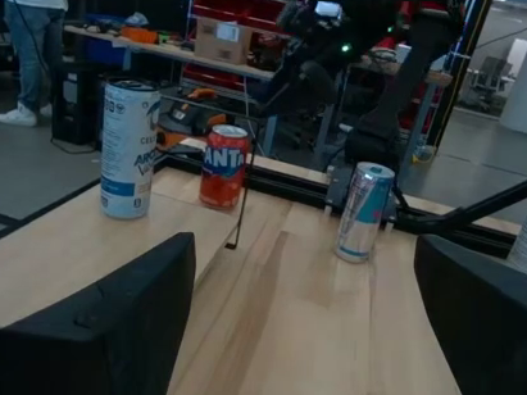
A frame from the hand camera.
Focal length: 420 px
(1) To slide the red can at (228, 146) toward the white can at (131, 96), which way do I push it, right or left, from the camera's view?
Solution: Left
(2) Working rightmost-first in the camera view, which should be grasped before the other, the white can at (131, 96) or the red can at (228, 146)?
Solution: The red can
